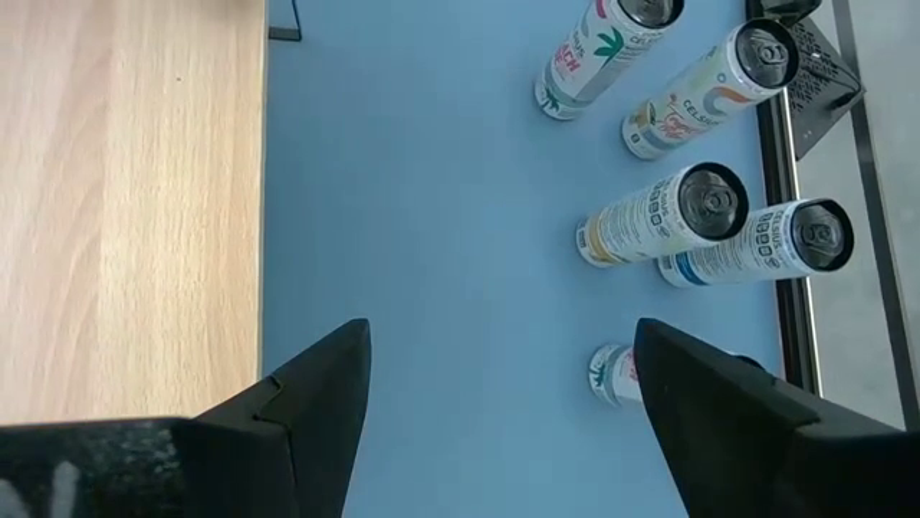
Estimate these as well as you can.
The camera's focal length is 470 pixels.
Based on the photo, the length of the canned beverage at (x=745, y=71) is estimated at 0.16 m.
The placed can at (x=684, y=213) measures 0.05 m across.
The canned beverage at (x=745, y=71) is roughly 0.05 m across.
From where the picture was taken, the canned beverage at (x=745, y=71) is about 0.33 m away.
